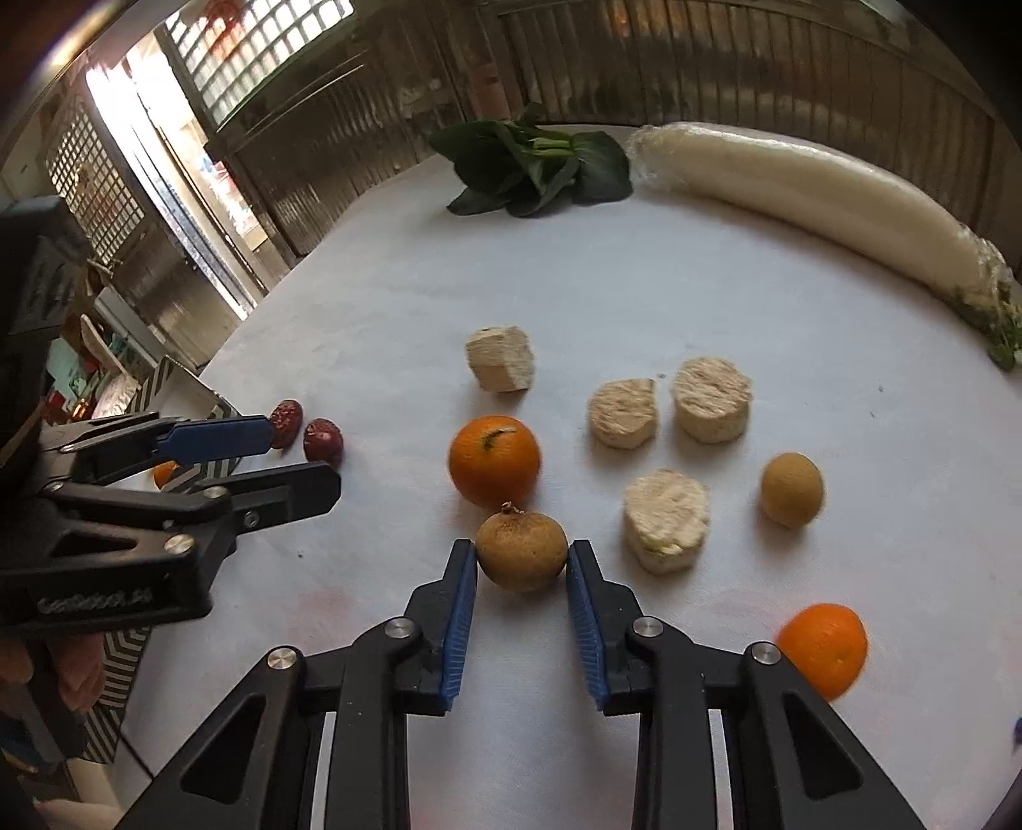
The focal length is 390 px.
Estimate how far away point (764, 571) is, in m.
0.108
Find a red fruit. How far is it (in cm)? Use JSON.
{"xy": [285, 419], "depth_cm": 18.9}
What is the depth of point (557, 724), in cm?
10.1
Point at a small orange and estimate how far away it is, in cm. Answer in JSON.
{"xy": [495, 453], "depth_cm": 12.4}
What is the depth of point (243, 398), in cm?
23.7
